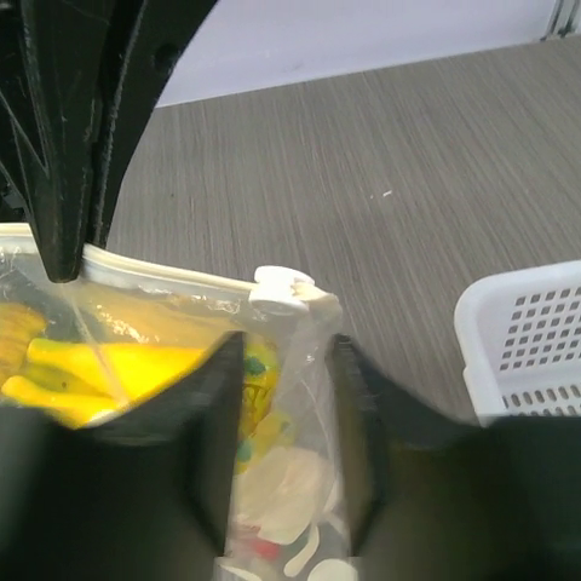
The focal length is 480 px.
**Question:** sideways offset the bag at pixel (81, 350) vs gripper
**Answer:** Something like 7.4 centimeters left.

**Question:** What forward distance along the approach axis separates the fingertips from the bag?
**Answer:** 0.9 centimeters in the pointing direction.

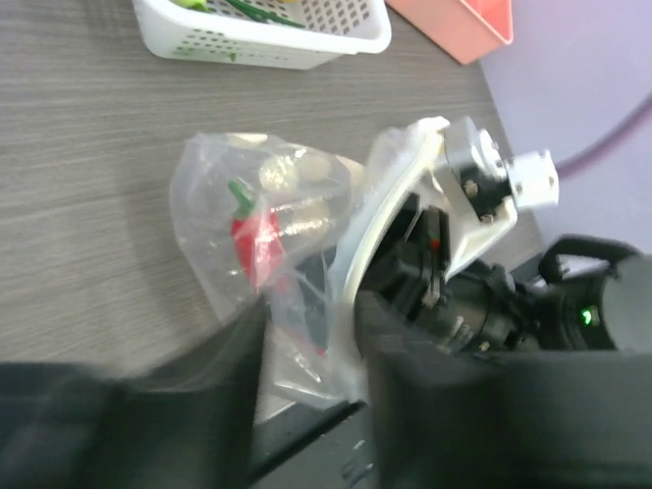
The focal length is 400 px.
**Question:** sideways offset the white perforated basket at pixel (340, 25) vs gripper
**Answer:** Something like 2.2 centimeters right.

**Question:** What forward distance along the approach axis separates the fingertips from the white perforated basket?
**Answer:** 39.6 centimeters in the pointing direction.

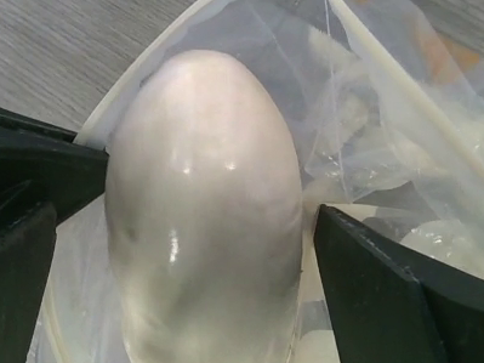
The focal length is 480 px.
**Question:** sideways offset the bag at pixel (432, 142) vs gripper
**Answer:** Something like 10.6 centimeters right.

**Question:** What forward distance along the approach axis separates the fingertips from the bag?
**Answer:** 5.3 centimeters in the pointing direction.

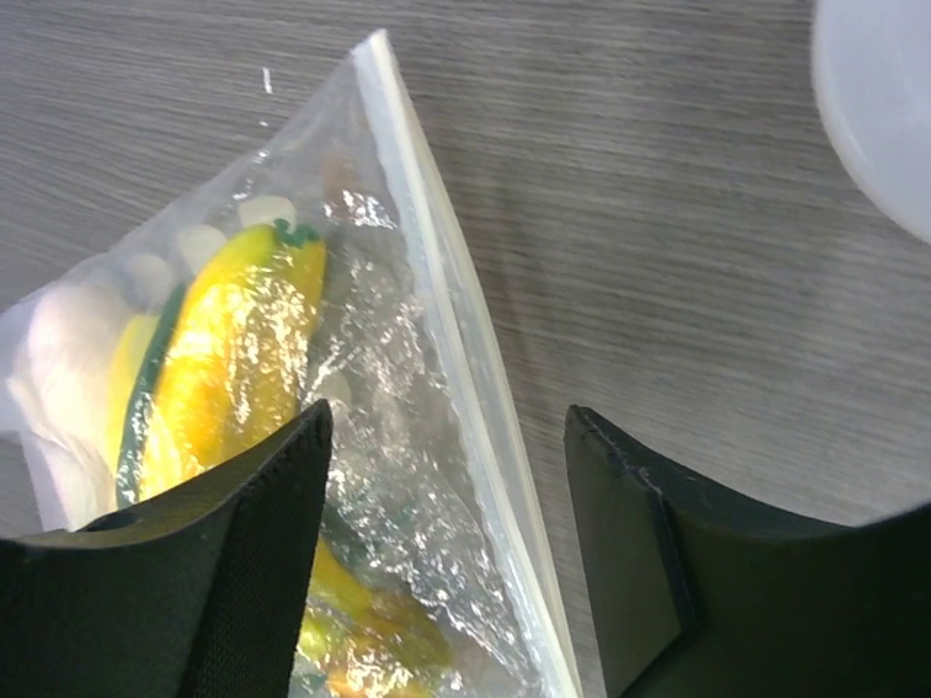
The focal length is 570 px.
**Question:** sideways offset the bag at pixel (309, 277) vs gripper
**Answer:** Something like 5.3 centimeters left.

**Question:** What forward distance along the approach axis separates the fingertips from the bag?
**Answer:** 7.2 centimeters in the pointing direction.

